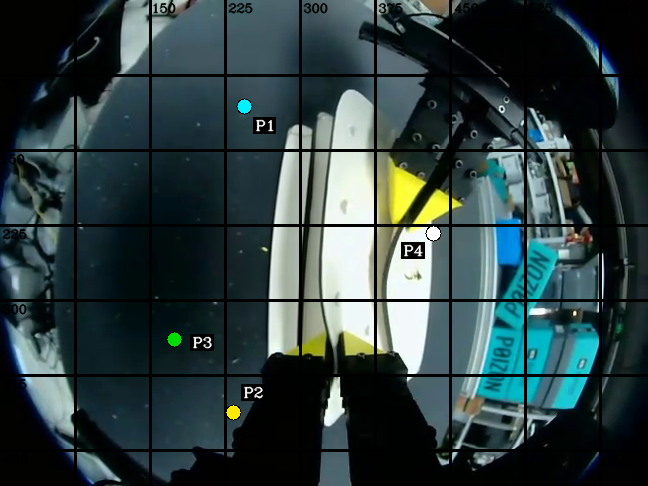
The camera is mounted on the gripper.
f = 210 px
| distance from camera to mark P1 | 12.1 centimeters |
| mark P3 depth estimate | 9.2 centimeters |
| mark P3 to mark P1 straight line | 16.4 centimeters |
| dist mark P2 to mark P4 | 30.0 centimeters |
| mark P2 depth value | 10.7 centimeters |
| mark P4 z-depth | 27.5 centimeters |
